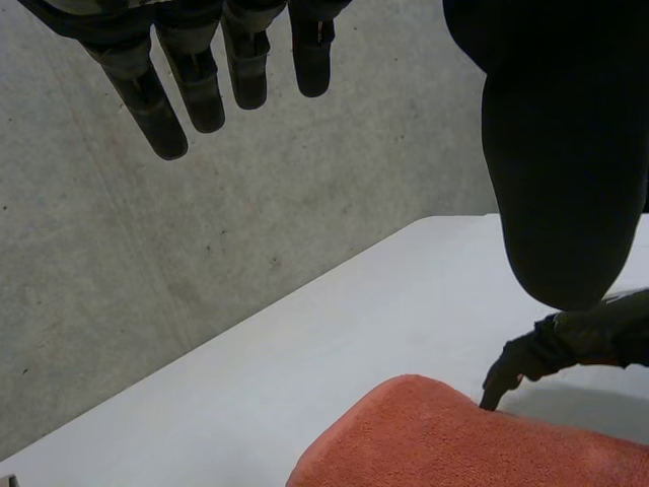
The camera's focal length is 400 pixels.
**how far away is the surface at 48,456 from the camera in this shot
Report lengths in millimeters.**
520 millimeters

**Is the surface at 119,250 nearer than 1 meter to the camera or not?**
Yes

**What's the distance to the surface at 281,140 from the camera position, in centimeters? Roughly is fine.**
77 centimeters

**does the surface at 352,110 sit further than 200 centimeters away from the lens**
No

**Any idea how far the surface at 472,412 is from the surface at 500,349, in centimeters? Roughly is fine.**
14 centimeters

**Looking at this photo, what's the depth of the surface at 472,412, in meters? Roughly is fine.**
0.32 meters

